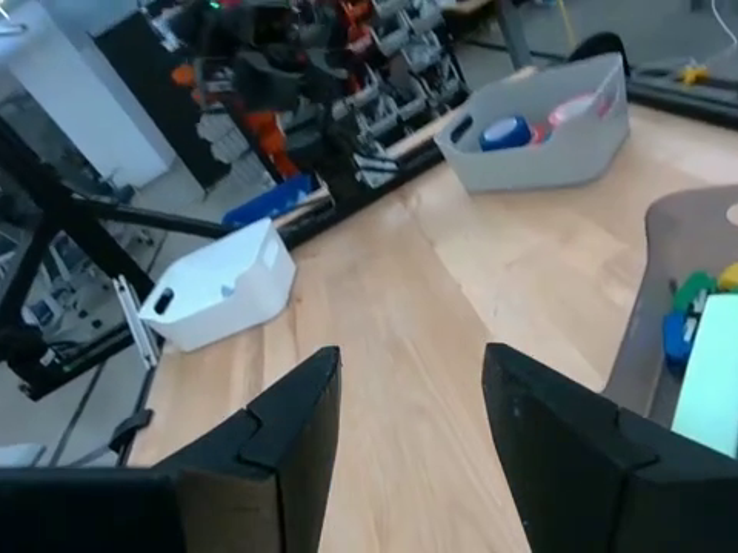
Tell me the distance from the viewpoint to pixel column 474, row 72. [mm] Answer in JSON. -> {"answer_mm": 2955}
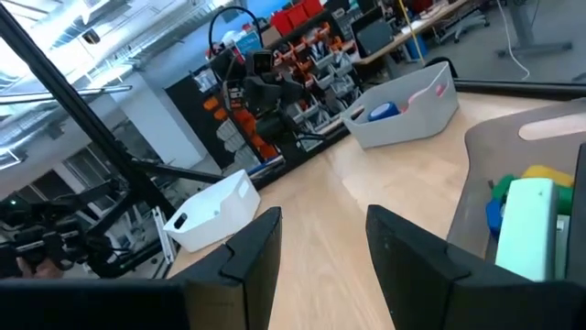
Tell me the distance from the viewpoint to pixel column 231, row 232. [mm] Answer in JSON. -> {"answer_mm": 617}
